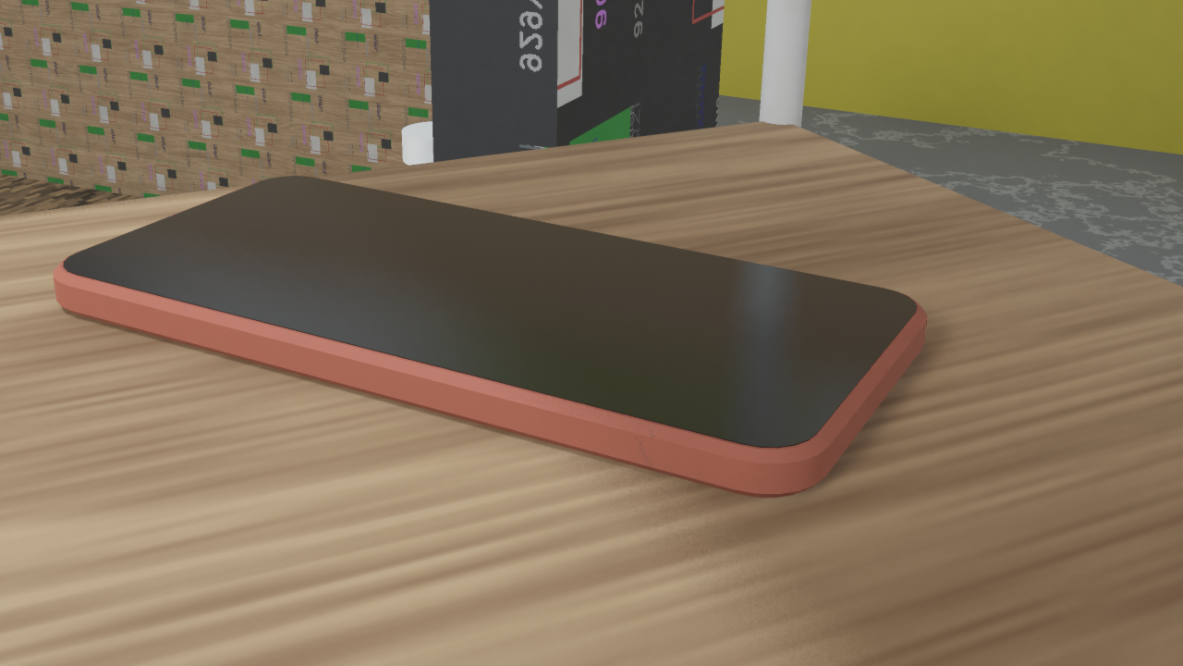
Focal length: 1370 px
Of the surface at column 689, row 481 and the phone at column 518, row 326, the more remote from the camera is the phone at column 518, row 326.
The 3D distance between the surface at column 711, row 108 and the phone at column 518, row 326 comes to 46 centimeters.
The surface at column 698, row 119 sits 67 centimeters from the camera.
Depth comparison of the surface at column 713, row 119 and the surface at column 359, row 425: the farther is the surface at column 713, row 119.
